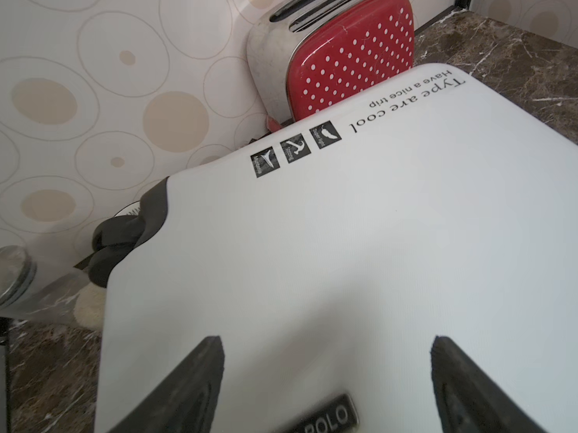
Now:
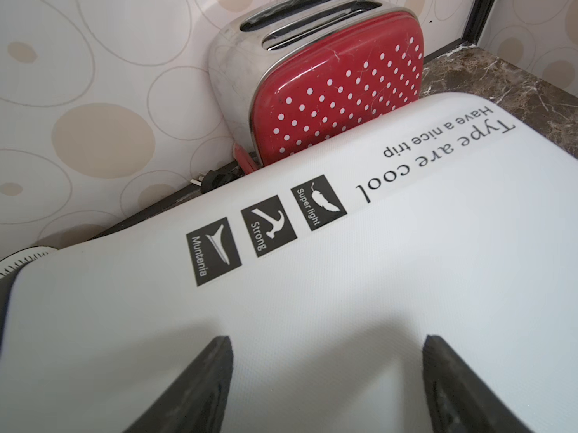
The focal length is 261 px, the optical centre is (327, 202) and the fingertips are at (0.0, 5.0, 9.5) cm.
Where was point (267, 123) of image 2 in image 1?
[298, 87]
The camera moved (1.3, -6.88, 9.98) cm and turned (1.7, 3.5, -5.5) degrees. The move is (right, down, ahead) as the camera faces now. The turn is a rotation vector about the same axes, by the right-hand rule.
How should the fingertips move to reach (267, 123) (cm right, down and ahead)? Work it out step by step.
Match in image 1: (298, 87)
Lens distortion: small, but non-square pixels can throw off triangulation
Depth by eye ≈ 26.2 cm
Right of the camera ≈ -6.0 cm
Down from the camera ≈ -7.4 cm
From the fingertips = (right, down, depth) - fingertips = (-6.0, -7.4, 26.2) - (0.0, 5.0, 9.5) = (-6.0, -12.4, 16.7) cm
Between the fingers? no
